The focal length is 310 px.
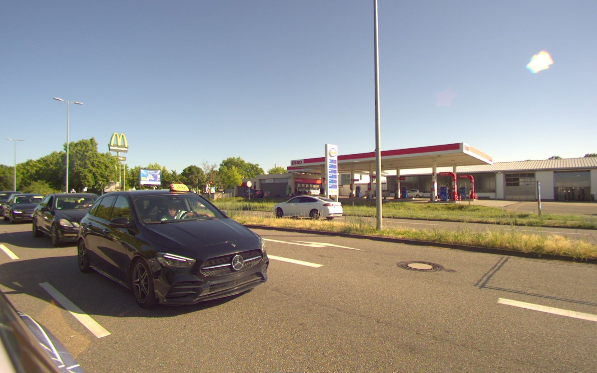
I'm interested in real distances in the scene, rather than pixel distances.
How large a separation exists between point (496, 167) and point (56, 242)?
59296mm

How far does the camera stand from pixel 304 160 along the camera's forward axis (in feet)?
145

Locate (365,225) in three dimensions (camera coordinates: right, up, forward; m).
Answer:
(2.39, -1.30, 10.35)

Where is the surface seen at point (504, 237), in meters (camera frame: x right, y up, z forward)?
(5.04, -1.21, 7.42)

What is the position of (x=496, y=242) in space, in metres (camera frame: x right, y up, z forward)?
(4.82, -1.33, 7.39)

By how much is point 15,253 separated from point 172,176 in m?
63.9

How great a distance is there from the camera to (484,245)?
24.6ft

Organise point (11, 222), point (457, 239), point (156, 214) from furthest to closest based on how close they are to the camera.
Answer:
1. point (11, 222)
2. point (457, 239)
3. point (156, 214)

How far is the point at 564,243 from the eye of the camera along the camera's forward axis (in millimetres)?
6793

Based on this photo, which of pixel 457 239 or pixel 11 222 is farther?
pixel 11 222

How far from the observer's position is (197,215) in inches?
234

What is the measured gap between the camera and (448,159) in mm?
37518

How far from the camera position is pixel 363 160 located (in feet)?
125

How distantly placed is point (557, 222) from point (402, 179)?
1216 inches

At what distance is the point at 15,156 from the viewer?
5102 centimetres

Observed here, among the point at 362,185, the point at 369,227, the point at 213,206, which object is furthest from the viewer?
the point at 362,185

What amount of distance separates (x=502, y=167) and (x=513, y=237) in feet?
173

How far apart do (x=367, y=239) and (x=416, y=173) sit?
174 feet

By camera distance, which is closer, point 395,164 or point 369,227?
point 369,227

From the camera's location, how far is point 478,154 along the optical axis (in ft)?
116

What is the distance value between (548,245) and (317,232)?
6031mm

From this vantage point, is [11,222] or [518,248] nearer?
[518,248]

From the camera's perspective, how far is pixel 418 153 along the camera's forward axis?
33.7 metres
